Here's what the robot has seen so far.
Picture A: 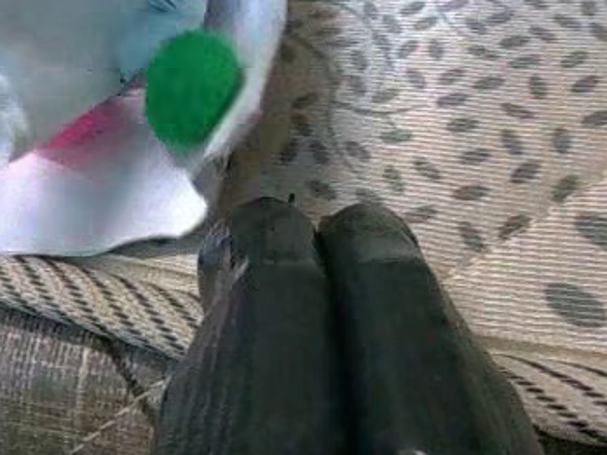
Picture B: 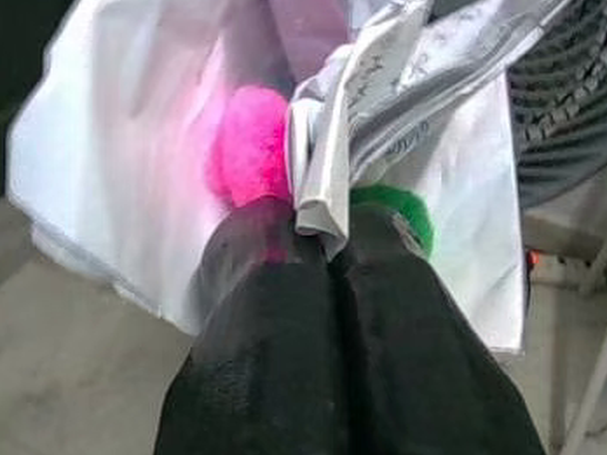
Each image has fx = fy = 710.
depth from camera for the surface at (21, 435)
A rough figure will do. Looks like 35 inches.
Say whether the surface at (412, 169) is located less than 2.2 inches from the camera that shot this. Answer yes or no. No
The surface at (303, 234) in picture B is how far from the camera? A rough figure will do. 3 inches from the camera.
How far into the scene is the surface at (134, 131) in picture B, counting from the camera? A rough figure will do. It's 4 inches away.
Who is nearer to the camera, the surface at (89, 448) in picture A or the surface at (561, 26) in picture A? The closer one is the surface at (89, 448) in picture A.
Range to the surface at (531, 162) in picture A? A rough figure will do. 4 inches or so.
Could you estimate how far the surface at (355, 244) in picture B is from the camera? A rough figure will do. It's about 3 inches away.
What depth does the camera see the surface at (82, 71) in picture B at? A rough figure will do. Close to 4 inches.
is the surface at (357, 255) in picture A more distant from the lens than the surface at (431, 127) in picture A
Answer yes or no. No
